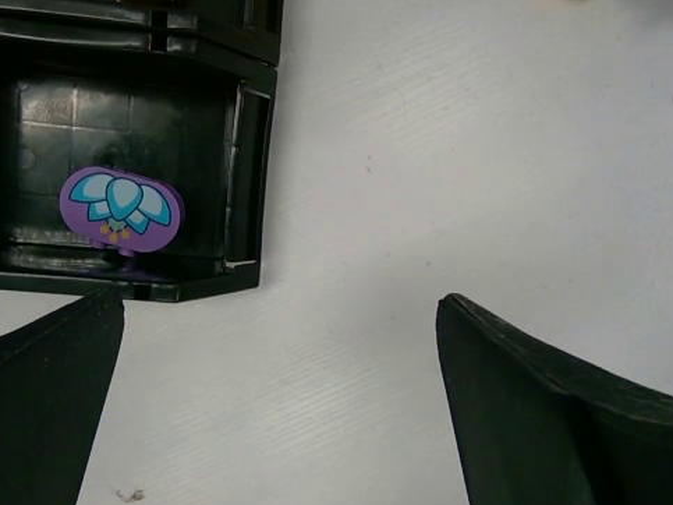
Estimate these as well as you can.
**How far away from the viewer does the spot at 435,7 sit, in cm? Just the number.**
32.2

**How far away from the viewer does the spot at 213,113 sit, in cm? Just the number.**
31.1

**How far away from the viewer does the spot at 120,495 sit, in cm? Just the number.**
33.6

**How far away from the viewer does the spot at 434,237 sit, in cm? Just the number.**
34.0

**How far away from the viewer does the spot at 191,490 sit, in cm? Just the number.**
34.2

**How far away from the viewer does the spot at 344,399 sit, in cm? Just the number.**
34.7

